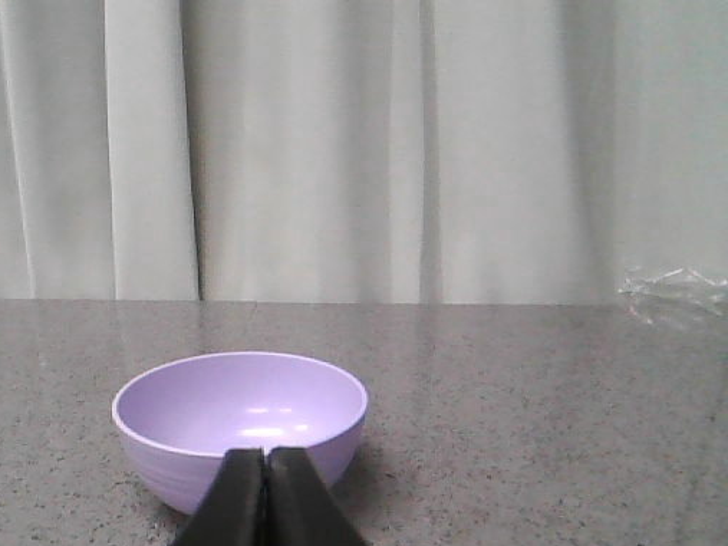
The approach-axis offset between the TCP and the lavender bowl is 10.6 inches.
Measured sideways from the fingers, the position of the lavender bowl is 1.6 inches to the left.
